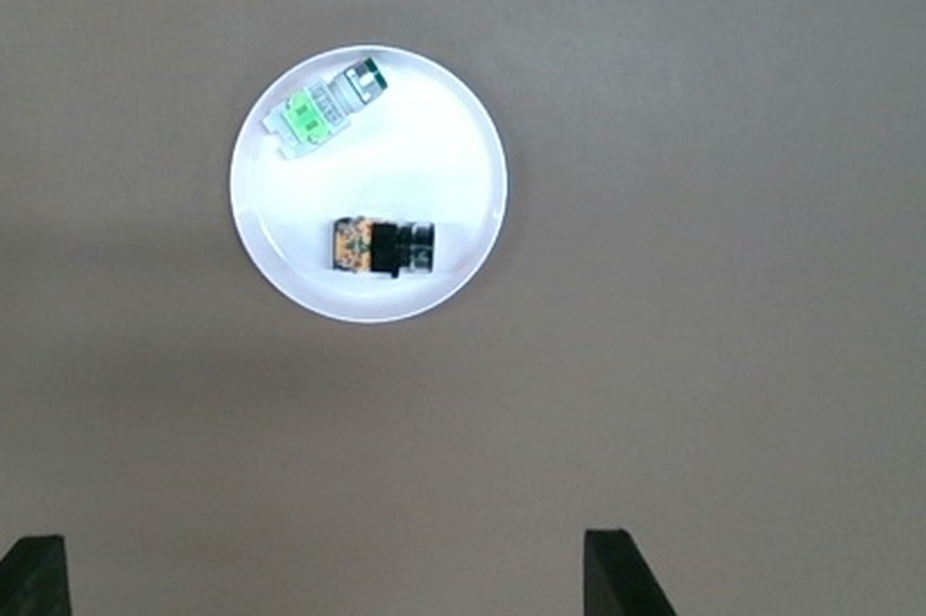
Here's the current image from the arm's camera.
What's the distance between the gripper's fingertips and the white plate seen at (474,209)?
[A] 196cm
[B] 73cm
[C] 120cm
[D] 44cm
D
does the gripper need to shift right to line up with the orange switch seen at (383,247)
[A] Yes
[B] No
A
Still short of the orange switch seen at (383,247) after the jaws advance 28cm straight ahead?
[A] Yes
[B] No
A
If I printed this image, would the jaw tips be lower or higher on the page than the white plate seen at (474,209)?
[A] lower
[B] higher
A
